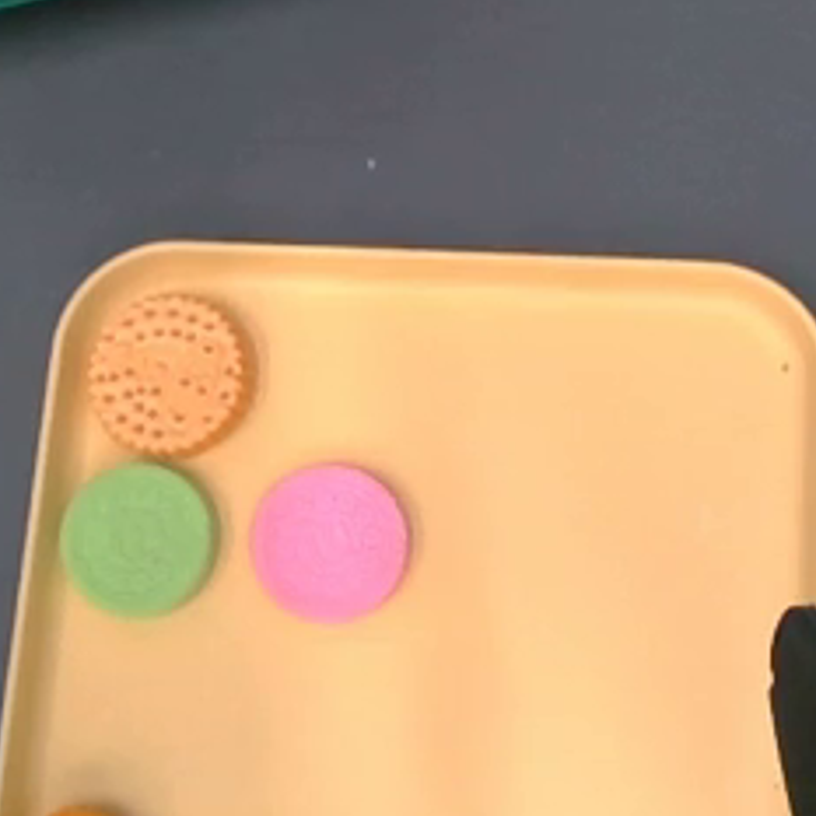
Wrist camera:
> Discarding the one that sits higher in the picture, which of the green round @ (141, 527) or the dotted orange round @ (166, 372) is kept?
The green round
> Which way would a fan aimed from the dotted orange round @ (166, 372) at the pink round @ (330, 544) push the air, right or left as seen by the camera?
Right
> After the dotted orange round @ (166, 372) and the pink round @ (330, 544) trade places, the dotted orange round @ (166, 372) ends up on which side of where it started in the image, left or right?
Right
